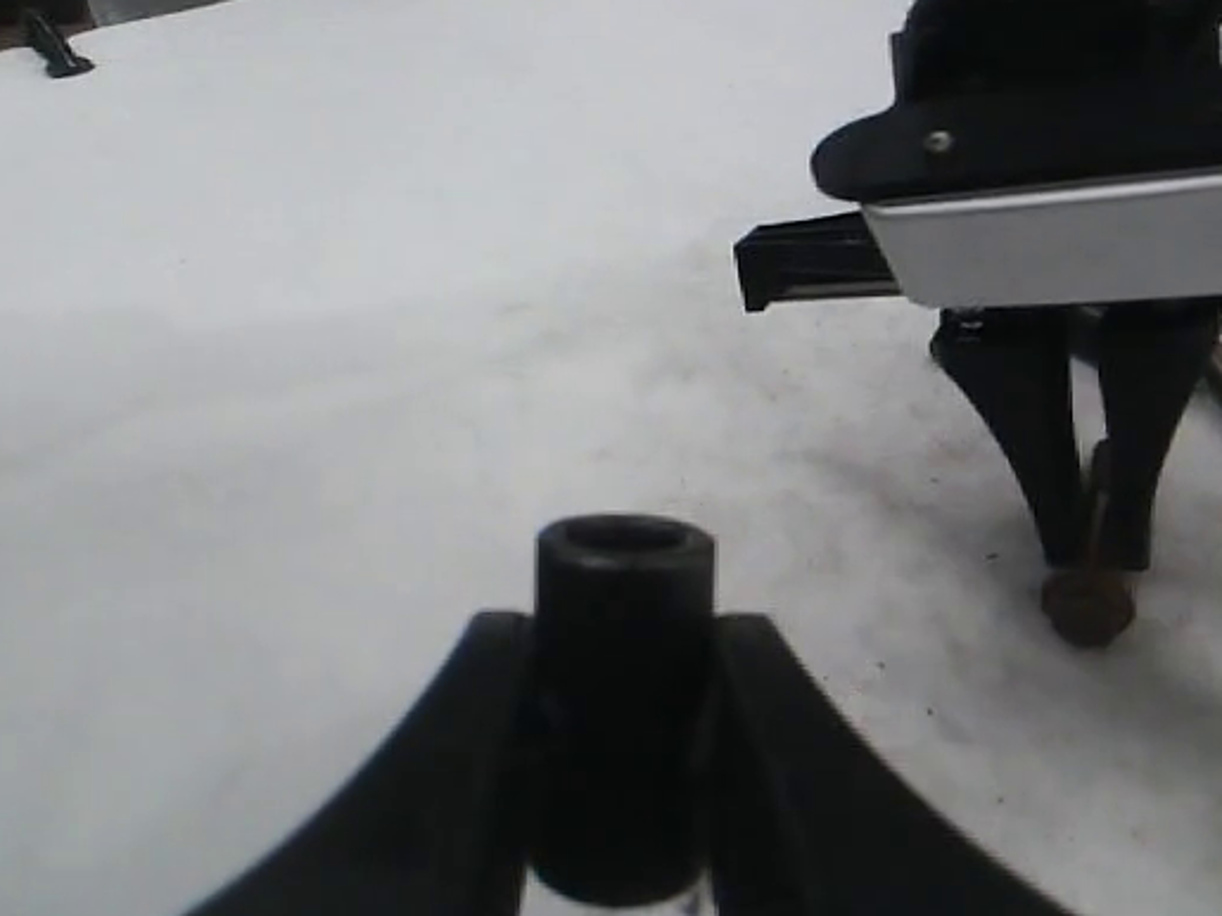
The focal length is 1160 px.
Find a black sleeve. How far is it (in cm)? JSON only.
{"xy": [625, 698], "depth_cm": 10.7}
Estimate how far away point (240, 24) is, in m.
0.664
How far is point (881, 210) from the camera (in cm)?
19.6
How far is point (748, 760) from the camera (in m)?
0.094
